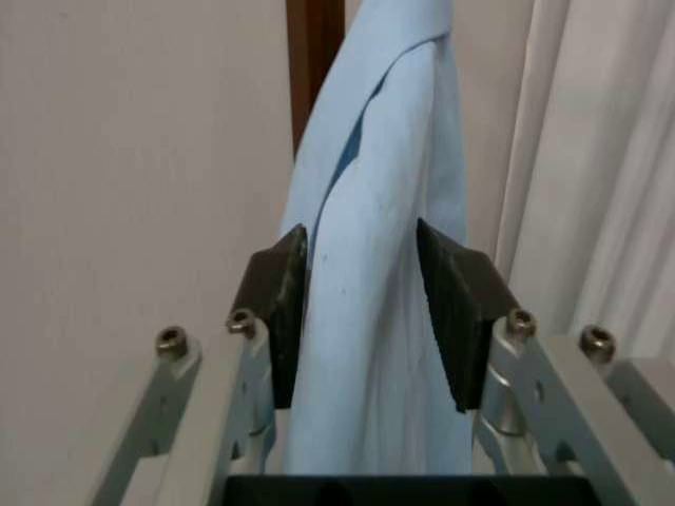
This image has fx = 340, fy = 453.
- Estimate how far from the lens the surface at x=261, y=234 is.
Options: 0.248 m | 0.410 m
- 0.410 m
